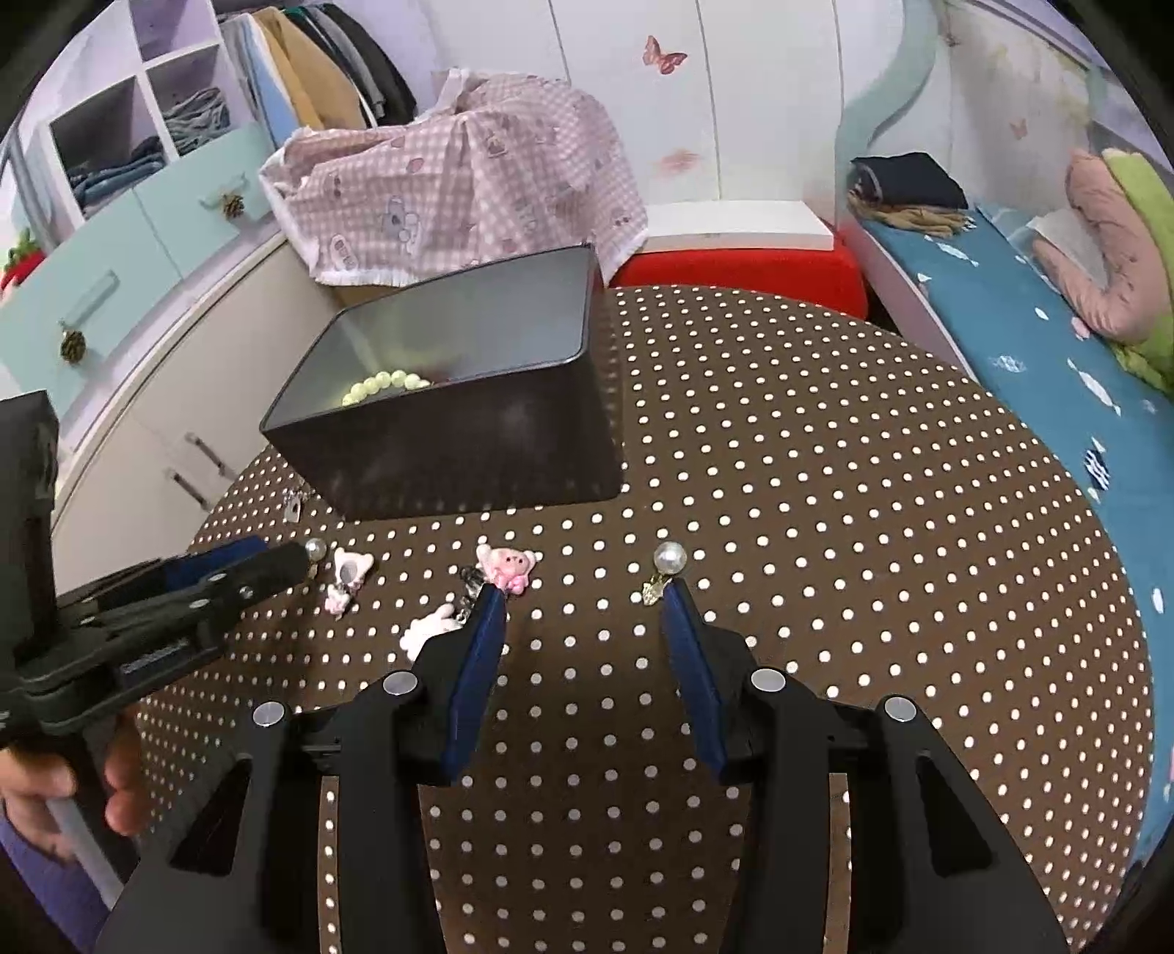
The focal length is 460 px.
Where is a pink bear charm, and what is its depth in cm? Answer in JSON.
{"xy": [507, 565], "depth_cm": 15.8}
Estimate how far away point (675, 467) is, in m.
0.183
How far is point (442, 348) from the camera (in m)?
0.232
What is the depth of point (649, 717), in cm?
12.7
